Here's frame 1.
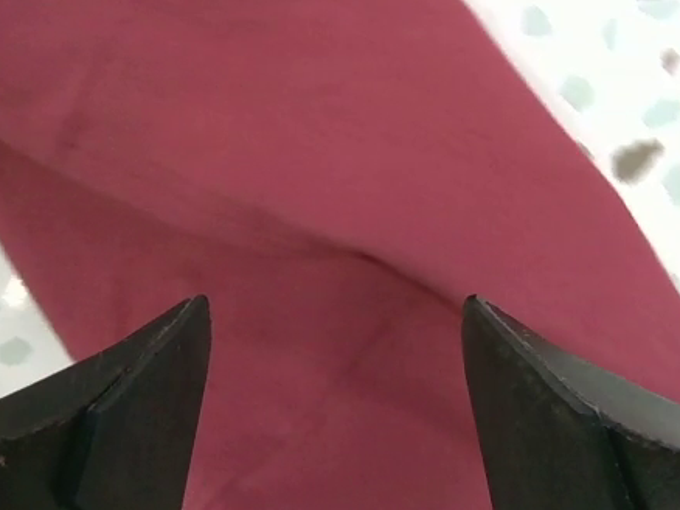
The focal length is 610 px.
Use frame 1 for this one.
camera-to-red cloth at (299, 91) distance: 21.4 centimeters
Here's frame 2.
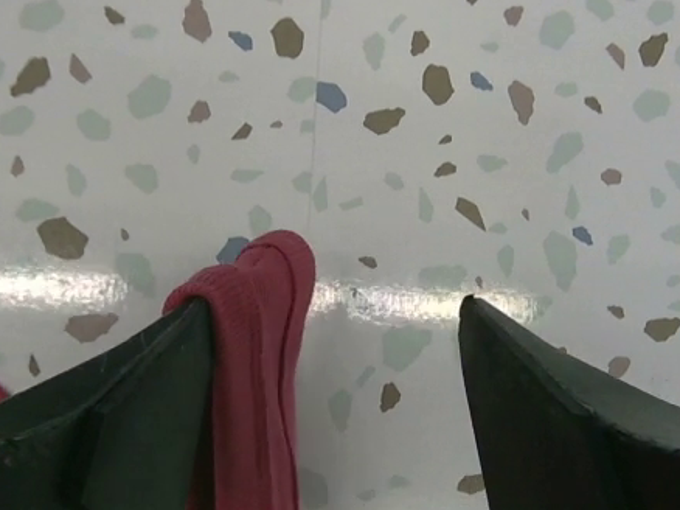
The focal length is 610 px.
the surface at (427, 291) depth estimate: 26.9 centimeters
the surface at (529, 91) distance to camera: 28.3 centimeters
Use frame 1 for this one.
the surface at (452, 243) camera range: 20.5 centimeters
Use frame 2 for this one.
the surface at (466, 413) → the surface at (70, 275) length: 17.7 centimeters
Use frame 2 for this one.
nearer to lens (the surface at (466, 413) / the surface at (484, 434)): the surface at (484, 434)
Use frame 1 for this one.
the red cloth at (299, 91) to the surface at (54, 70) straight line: 9.2 centimeters
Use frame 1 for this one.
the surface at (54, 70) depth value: 22.3 centimeters
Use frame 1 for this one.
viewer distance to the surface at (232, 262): 22.7 centimeters
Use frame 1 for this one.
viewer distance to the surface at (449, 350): 21.1 centimeters
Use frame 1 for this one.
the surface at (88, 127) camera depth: 22.2 centimeters
